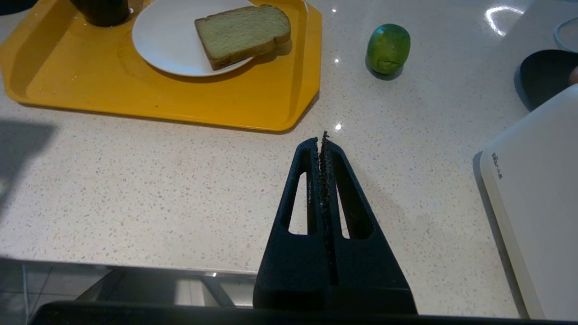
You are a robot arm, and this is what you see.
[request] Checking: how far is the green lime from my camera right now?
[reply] 41.8 centimetres or so.
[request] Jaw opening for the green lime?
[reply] I'd estimate 6.0 centimetres.
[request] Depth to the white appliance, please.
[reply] Roughly 28.9 centimetres.
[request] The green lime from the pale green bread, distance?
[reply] About 21.2 centimetres.
